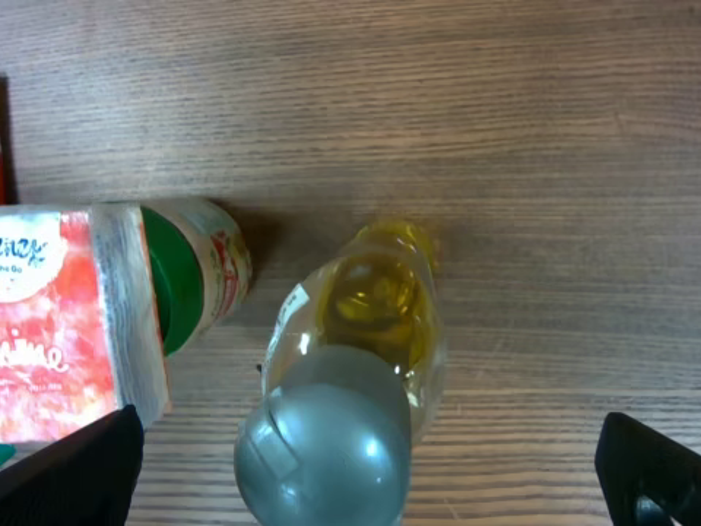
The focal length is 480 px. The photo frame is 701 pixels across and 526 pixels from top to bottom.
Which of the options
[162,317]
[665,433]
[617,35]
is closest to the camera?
[162,317]

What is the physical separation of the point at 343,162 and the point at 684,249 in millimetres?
167

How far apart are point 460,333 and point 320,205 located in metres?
0.096

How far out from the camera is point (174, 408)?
10.64 inches

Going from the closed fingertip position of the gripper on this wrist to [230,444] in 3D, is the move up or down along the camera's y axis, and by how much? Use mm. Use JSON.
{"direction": "down", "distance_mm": 68}

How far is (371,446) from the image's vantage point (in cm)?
7.7

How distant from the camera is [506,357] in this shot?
9.33 inches

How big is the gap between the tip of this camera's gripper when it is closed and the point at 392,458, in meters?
0.016

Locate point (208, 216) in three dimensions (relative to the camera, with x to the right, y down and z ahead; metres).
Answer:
(-0.064, -0.021, 0.216)

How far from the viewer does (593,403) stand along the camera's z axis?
9.24 inches

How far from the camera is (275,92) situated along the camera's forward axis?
231mm

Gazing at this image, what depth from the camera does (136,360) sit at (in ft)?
0.500

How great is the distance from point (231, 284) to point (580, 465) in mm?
200

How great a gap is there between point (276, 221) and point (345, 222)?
3.5cm

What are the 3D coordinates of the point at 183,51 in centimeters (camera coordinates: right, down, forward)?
(-8.2, -10.4, 23.5)

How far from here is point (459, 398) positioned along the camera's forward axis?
0.244m

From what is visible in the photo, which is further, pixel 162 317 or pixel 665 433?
pixel 665 433

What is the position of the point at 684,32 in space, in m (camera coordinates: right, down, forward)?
(0.147, -0.101, 0.200)

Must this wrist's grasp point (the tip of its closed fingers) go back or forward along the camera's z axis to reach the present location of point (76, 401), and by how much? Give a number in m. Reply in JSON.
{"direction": "forward", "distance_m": 0.050}

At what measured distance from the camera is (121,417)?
0.295 feet

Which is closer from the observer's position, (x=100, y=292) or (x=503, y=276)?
(x=100, y=292)

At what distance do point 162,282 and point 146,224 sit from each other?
0.95 inches

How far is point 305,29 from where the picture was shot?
0.736ft

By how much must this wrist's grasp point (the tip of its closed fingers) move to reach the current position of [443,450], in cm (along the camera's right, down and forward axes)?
(4.6, 6.6, 15.6)

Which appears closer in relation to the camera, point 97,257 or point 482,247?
point 97,257

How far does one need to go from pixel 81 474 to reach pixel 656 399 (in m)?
0.251

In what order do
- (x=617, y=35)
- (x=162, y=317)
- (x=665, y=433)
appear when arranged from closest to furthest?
(x=162, y=317) < (x=617, y=35) < (x=665, y=433)
